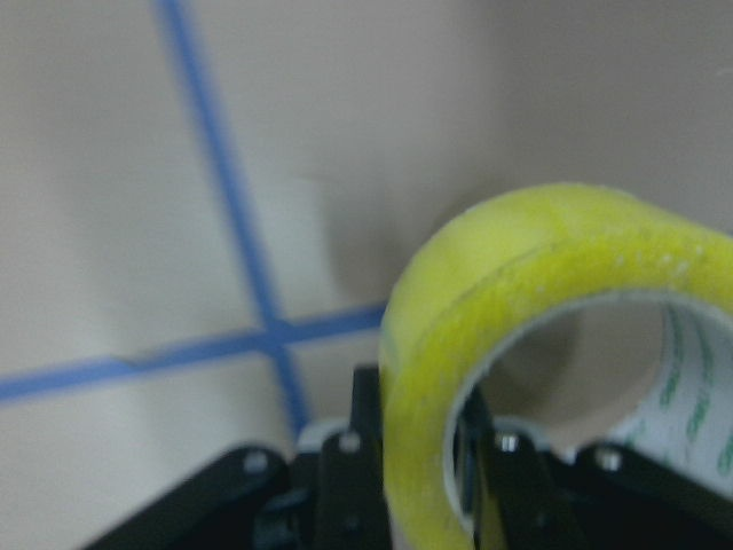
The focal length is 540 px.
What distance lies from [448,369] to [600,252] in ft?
0.137

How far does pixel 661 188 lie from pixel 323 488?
0.168 m

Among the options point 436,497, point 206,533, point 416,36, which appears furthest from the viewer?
point 416,36

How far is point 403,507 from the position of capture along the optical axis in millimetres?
135

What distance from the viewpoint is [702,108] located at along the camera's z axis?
0.624ft

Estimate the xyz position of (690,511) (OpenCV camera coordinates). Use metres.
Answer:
(0.053, 0.040, 0.090)

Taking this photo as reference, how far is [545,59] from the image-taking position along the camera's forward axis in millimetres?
185

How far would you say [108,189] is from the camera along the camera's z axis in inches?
7.44

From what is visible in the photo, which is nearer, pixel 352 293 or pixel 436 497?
pixel 436 497

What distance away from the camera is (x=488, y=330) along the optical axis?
0.391ft

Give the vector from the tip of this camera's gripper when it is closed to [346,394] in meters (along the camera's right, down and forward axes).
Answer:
(-0.023, 0.009, 0.051)

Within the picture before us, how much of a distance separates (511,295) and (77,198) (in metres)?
0.157

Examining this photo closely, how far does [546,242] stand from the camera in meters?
0.115

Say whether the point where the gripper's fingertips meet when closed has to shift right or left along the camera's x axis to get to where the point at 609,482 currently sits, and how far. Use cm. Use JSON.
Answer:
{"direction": "right", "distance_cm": 3.2}

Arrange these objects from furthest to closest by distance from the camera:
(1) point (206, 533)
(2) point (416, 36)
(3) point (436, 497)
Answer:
1. (2) point (416, 36)
2. (3) point (436, 497)
3. (1) point (206, 533)

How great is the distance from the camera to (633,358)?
21.1 cm

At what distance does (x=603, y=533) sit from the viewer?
3.96 inches

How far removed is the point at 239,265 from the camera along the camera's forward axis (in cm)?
19.7

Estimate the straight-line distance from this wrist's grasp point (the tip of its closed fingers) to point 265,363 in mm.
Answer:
71

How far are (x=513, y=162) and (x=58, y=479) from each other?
217mm

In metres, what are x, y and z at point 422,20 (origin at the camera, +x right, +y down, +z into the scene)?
(0.016, -0.085, 0.180)

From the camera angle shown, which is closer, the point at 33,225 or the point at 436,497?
the point at 436,497

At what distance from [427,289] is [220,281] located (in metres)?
0.094

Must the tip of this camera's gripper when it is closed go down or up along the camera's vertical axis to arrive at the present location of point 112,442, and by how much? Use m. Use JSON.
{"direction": "down", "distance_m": 0.029}

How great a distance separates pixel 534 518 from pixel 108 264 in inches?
6.74

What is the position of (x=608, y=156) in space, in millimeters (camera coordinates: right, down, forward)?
(84, -42, 193)

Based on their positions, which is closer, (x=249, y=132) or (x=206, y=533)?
(x=206, y=533)
